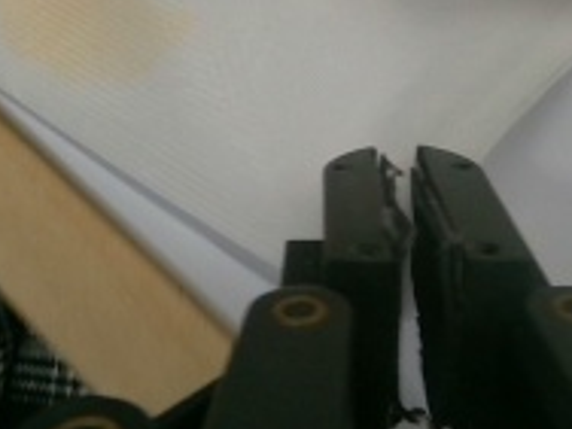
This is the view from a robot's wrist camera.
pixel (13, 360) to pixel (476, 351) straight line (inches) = 6.3
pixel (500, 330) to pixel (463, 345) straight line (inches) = 0.2
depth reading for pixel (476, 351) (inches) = 3.2
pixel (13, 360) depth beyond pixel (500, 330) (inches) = 4.8
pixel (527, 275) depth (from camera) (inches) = 3.2
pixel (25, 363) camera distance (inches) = 7.9
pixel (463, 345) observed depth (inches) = 3.2
